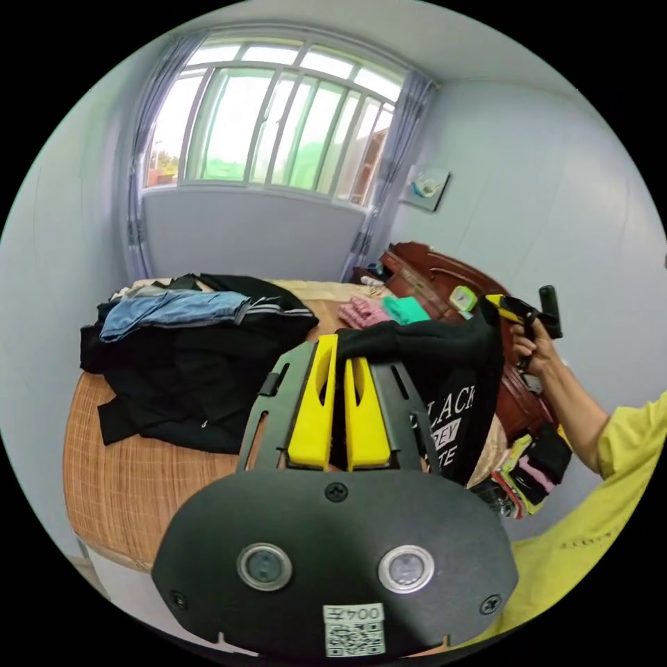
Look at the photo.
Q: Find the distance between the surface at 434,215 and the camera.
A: About 208.1cm from the camera.
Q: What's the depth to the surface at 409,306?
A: It's about 167.0cm away.
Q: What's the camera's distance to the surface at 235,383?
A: I'd say 79.4cm.
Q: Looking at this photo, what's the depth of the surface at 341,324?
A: About 155.7cm from the camera.
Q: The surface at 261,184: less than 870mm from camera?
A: no
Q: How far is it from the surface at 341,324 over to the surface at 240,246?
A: They're about 179.6cm apart.
